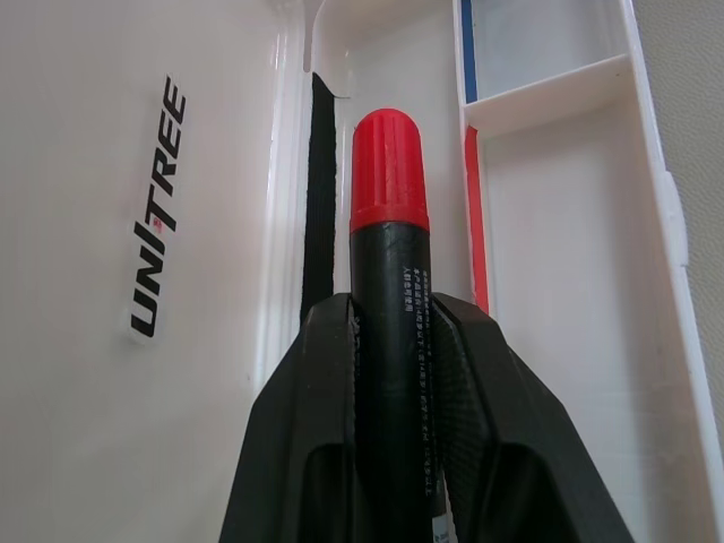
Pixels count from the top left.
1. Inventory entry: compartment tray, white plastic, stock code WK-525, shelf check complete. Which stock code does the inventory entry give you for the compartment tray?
The stock code for the compartment tray is WK-525.
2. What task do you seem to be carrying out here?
Sorting a marker into a tray
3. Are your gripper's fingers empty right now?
No, they are holding something.
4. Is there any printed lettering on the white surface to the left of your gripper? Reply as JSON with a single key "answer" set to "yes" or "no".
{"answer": "yes"}
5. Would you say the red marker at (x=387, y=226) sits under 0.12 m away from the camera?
Yes.
